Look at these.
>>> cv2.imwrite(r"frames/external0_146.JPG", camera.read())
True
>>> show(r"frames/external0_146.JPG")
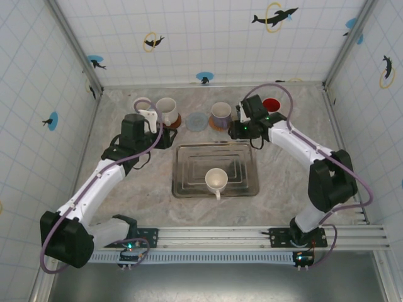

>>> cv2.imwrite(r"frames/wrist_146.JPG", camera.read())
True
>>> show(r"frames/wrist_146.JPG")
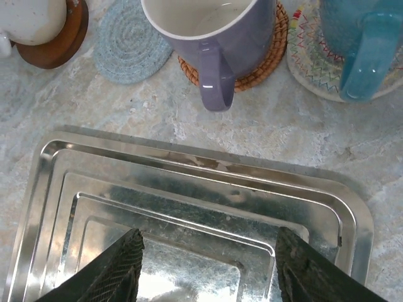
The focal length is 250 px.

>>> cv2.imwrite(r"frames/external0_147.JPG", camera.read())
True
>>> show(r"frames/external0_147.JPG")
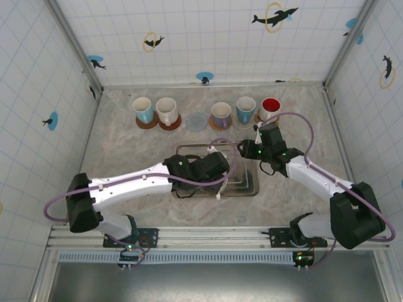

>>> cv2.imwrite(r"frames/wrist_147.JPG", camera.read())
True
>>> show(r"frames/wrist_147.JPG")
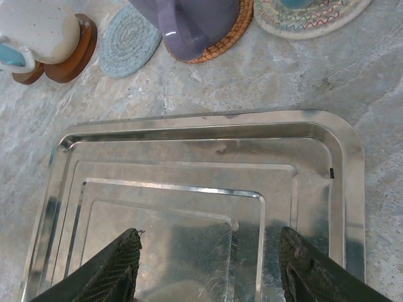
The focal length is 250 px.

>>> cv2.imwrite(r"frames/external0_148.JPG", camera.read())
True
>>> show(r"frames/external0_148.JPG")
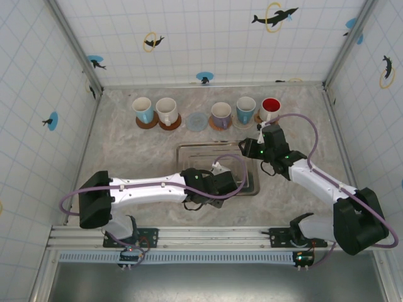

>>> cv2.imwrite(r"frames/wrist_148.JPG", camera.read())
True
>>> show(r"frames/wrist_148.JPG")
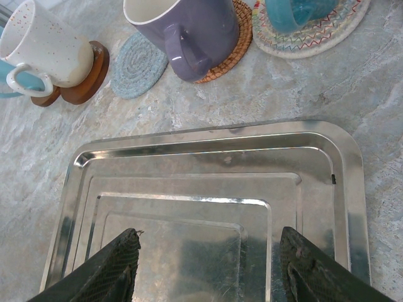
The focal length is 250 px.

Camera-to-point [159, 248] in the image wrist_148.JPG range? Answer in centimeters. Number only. 24.4
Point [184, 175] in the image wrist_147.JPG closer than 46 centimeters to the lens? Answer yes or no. Yes
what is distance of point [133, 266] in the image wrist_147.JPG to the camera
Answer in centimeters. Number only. 8.7
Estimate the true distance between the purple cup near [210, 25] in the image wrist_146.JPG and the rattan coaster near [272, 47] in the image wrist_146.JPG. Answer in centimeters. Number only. 6.2
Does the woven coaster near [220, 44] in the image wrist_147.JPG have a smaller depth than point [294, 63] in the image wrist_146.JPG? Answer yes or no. No
